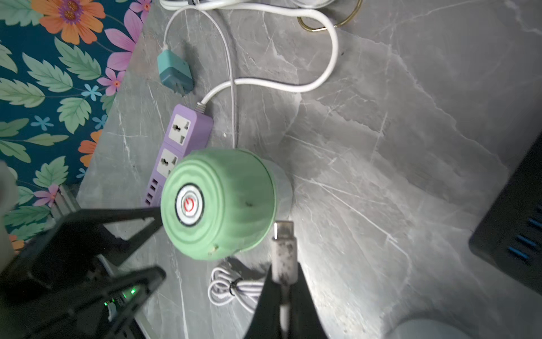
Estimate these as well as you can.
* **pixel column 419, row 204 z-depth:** 17.5 cm
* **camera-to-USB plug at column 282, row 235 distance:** 7.8 cm
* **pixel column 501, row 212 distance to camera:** 14.7 cm
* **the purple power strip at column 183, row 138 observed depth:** 26.9 cm
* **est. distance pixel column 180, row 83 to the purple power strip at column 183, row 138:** 8.1 cm
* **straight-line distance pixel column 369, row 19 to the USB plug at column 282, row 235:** 23.7 cm
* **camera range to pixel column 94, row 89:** 43.0 cm
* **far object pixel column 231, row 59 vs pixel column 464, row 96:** pixel column 231, row 59
